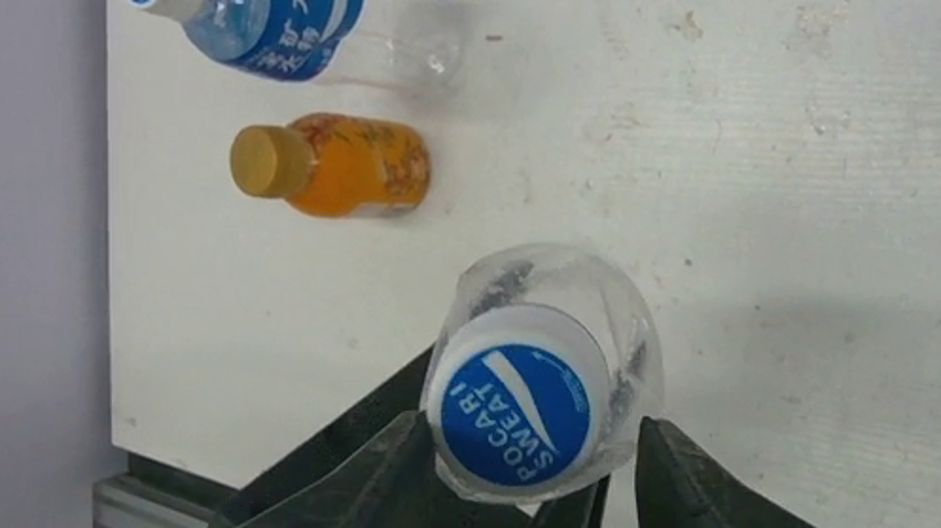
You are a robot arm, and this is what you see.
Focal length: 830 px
**With focus locked on the orange-gold cap at (269, 156), does the blue-and-white cap at (514, 402) sit in front of the focus or behind the focus?**
in front of the focus

**Sliding the blue bottle at (292, 14) straight sideways out of the frame, which way is the longer trip, right or left?**
right

**If the centre marker had to be moved to sit on the blue bottle at (292, 14), should the marker go right or left?**
left

**If someone wrongly assumed the blue-and-white cap at (514, 402) and the orange-gold cap at (269, 156) were equally far from the camera, would they overestimate or underestimate how big the blue-and-white cap at (514, 402) is compared with the orange-gold cap at (269, 156)?**
overestimate

**For someone standing opposite the camera and facing it, is the blue-and-white cap at (514, 402) to their right or left of the orange bottle at (336, 161)?**
left

**Suppose the orange-gold cap at (269, 156) and the blue-and-white cap at (514, 402) swapped positions. From the camera's view, which side of the orange-gold cap at (269, 156) would the blue-and-white cap at (514, 402) sit on, left or right?**
left

